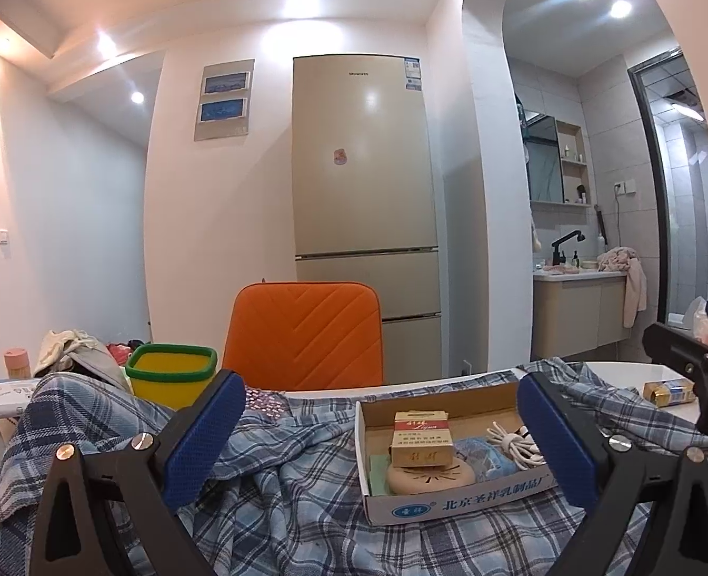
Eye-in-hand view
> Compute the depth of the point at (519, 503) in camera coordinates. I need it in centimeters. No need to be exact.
Around 22cm.
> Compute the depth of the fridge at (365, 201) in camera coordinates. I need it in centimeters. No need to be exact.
Around 113cm.
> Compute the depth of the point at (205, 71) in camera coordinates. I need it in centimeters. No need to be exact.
Around 146cm.
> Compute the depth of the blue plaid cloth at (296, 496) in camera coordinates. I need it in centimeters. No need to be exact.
Around 25cm.
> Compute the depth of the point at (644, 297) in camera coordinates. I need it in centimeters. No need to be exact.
Around 129cm.
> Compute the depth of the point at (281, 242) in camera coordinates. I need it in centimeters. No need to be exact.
Around 161cm.
